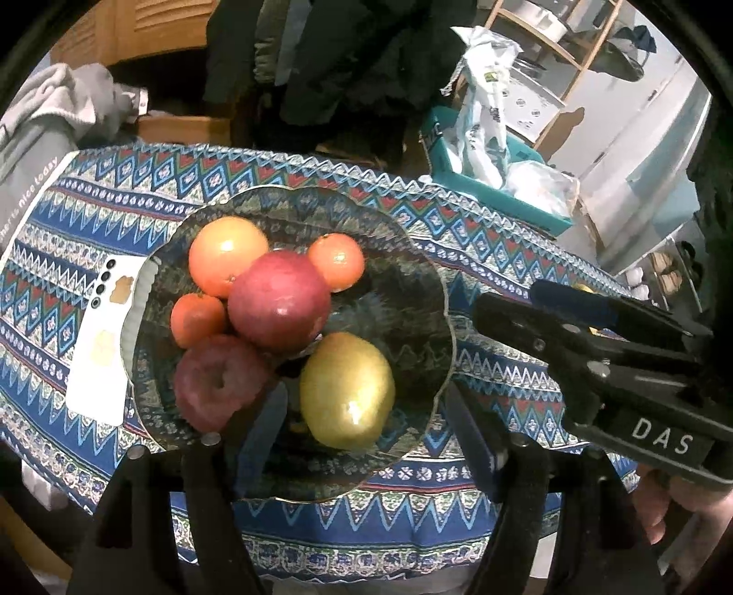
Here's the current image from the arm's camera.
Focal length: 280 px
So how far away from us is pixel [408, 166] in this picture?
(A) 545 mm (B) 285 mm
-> (A)
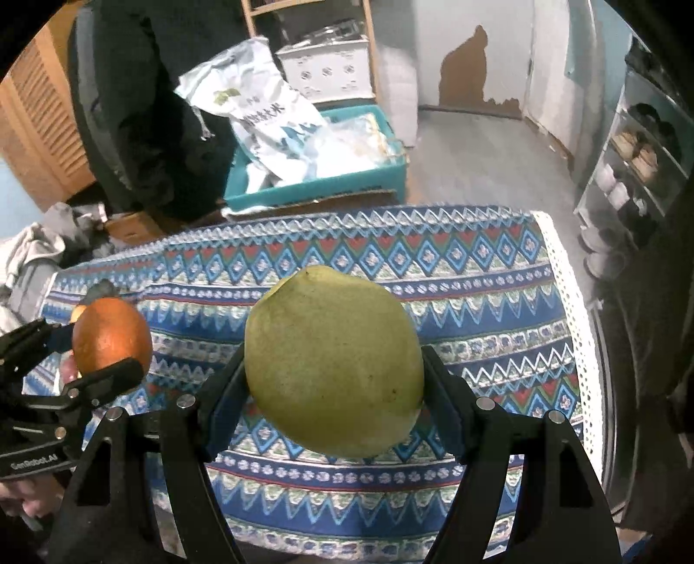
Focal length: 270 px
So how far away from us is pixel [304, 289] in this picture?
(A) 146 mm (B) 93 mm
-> (B)
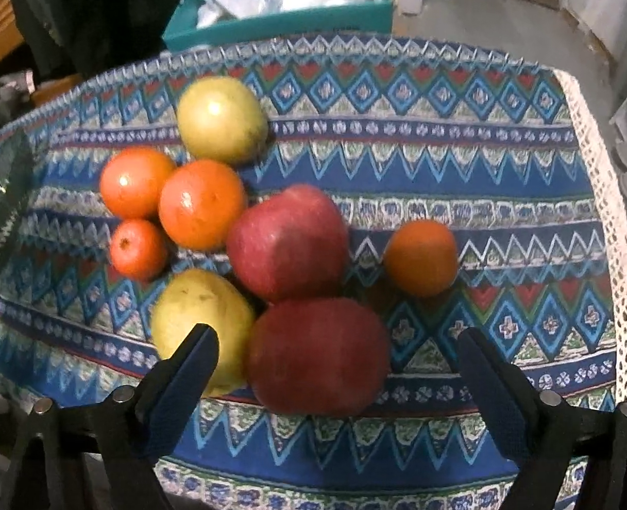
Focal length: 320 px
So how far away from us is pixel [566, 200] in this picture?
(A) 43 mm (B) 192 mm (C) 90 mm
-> (B)
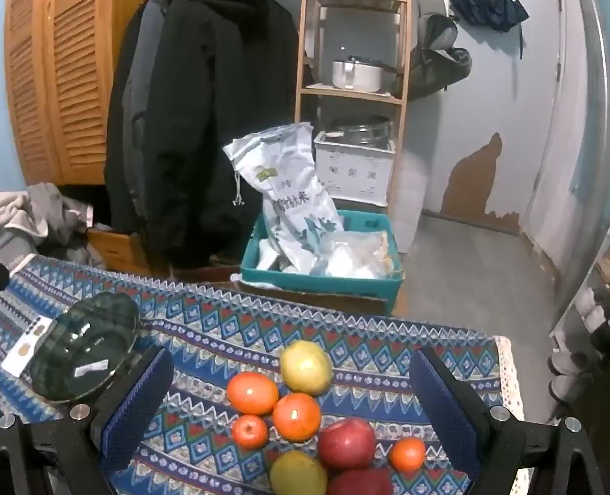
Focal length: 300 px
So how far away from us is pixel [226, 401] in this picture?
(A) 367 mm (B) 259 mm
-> (A)
